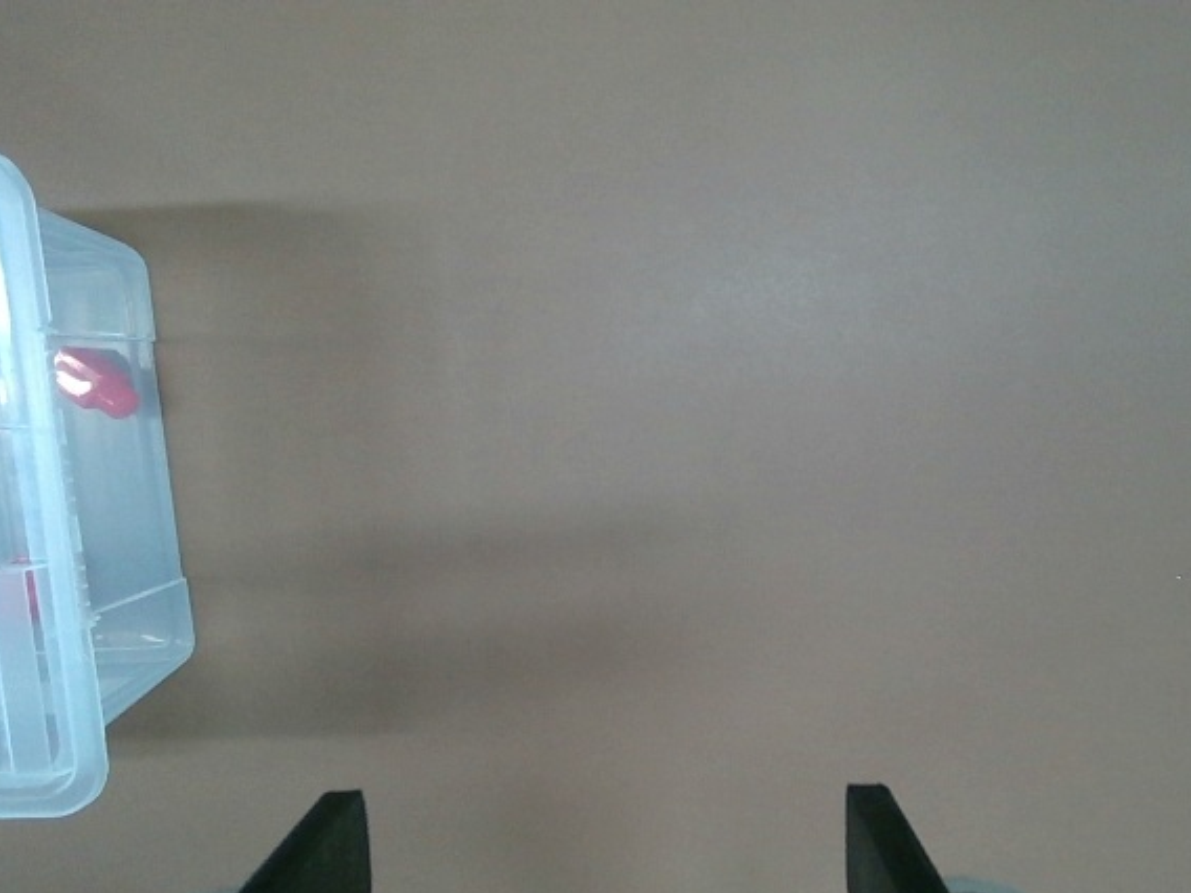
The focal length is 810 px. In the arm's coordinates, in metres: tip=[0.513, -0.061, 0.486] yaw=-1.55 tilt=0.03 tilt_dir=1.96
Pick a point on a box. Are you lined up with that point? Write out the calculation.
Box: pixel (72, 564)
Where the gripper would land: (659, 504)
Gap right in the image: about -0.335 m
Gap up in the image: about -0.009 m
Image right, in the arm's axes = (cos(yaw), sin(yaw)) = (cos(-1.55), sin(-1.55)) = (0.021, -1.000)
Image up, in the arm's axes = (-sin(yaw), cos(yaw)) = (1.000, 0.021)
Move = gap right * image right + gap up * image up = -0.335 * (0.021, -1.000) + (-0.009) * (1.000, 0.021) = (-0.016, 0.335) m
New position = tip + move = (0.513, -0.061) + (-0.016, 0.335) = (0.497, 0.274) m
Distance to move = sqrt((-0.016)^2 + 0.335^2) = 0.335 m
Lined up (within 0.02 m)? 0.335 >= 0.02, so no
